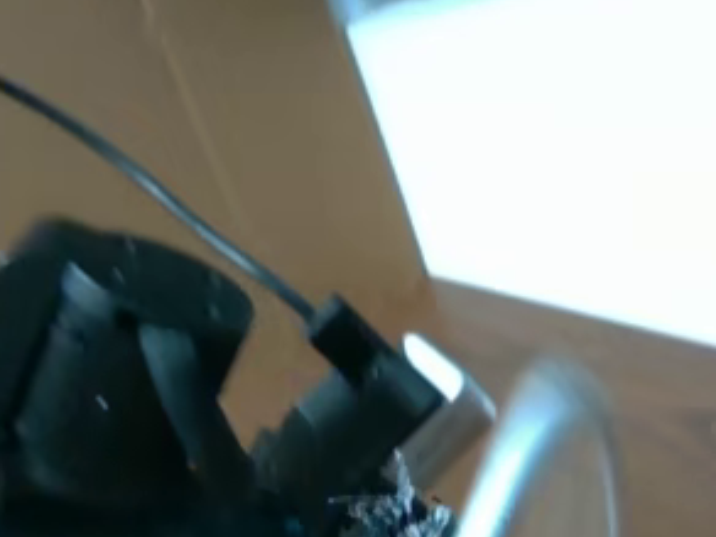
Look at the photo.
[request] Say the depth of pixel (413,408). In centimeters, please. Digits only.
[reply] 26
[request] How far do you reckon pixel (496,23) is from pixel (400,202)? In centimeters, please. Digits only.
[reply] 34
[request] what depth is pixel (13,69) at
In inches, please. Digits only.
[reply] 33
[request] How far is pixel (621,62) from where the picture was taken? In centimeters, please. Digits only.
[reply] 69
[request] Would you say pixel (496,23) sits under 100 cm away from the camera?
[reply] Yes
